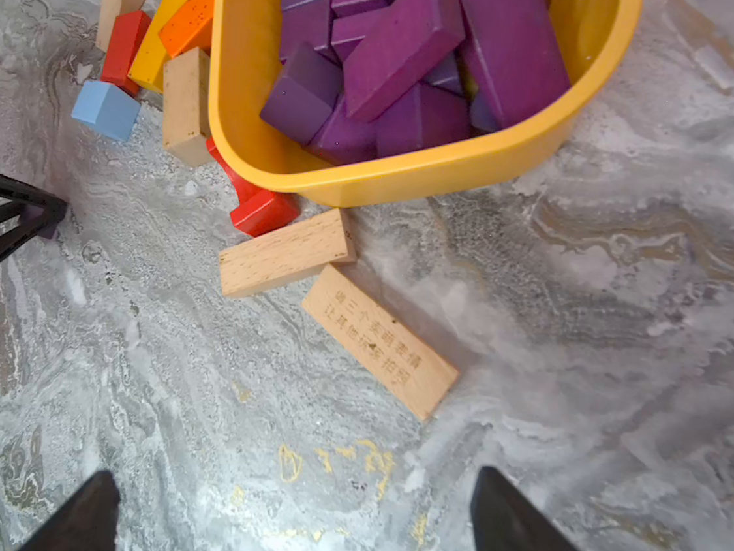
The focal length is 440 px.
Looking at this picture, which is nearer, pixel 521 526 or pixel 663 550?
pixel 521 526

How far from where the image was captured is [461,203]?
218mm

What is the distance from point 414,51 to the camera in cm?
17.0

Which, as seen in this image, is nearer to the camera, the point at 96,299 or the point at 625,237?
the point at 625,237

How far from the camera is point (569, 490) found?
7.40 inches

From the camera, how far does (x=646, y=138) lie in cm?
20.1

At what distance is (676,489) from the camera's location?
0.180m

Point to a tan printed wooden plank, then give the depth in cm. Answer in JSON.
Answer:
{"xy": [379, 341], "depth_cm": 20.3}

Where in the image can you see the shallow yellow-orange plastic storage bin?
[407,181]

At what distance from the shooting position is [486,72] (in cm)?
18.5

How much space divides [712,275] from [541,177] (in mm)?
67

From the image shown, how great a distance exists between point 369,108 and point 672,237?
0.127 m

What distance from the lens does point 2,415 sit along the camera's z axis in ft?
0.944

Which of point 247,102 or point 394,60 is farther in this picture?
point 247,102

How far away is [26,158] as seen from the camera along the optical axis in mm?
335

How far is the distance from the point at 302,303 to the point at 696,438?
6.07 inches

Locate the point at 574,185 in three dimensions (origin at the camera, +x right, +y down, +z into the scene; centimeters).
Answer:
(8.6, -3.7, 20.6)

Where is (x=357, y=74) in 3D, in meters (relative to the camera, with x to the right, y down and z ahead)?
(-0.006, -0.086, 0.197)

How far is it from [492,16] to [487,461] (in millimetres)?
166
